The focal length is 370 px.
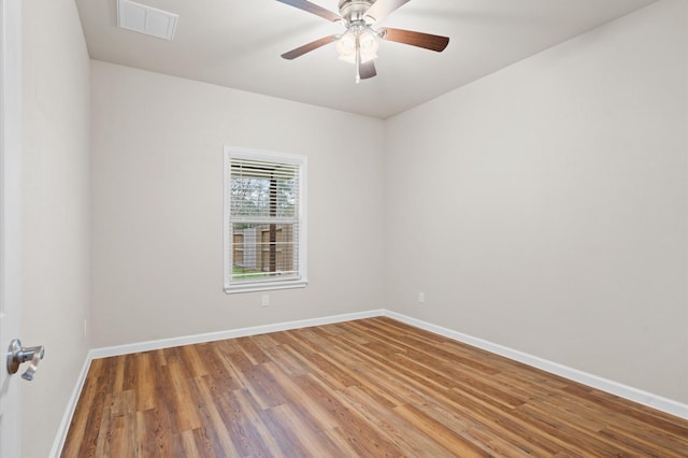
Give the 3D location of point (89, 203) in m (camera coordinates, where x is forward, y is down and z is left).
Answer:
(3.31, -0.23, 2.29)

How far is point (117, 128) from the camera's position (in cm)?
348

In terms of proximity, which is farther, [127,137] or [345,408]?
[127,137]

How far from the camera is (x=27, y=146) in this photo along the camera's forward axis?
4.55ft

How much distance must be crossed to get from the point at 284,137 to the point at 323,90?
713 mm

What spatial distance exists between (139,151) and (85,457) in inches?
104

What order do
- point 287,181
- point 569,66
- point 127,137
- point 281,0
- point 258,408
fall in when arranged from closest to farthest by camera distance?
point 281,0 → point 258,408 → point 569,66 → point 127,137 → point 287,181

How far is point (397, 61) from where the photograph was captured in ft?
11.2

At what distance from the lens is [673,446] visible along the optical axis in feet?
6.69

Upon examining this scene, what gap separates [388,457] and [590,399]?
165cm

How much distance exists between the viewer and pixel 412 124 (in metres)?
4.64

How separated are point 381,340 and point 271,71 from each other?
2999mm

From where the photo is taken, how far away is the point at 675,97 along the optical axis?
240cm

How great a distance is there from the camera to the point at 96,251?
339 centimetres

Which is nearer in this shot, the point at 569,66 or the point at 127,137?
the point at 569,66

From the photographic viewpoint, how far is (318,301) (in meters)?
4.60

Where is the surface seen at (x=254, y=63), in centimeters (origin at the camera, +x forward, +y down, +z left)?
(346, -156, 85)

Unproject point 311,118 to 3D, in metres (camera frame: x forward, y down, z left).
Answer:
(4.58, -1.38, 0.41)

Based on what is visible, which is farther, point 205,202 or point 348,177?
point 348,177

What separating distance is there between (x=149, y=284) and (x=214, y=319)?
0.75 metres

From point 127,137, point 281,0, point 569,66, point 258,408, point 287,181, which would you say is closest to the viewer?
point 281,0

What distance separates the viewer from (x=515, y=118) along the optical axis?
3404mm

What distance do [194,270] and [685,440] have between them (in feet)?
13.1
